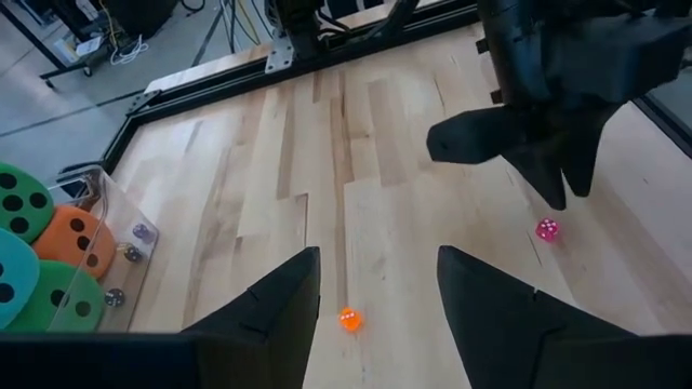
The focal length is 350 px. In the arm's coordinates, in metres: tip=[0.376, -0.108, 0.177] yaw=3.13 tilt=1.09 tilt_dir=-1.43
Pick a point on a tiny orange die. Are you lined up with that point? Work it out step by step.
Tiny orange die: at (350, 318)
Going straight down, the gripper lands: below the picture
Gap right in the picture ~ -0.061 m
Gap up in the picture ~ 0.060 m
Picture right, in the arm's axes = (cos(yaw), sin(yaw)) = (cos(3.13), sin(3.13)) = (-1.000, 0.012)
Picture up, in the arm's axes = (-sin(yaw), cos(yaw)) = (-0.012, -1.000)
Move = gap right * picture right + gap up * picture up = -0.061 * (-1.000, 0.012) + 0.060 * (-0.012, -1.000) = (0.060, -0.061) m
Target = tip + move = (0.376, -0.108) + (0.060, -0.061) = (0.436, -0.169) m
Length of the move = sqrt(0.060**2 + (-0.061)**2) = 0.086 m
Lined up (within 0.02 m)? 0.086 >= 0.02, so no
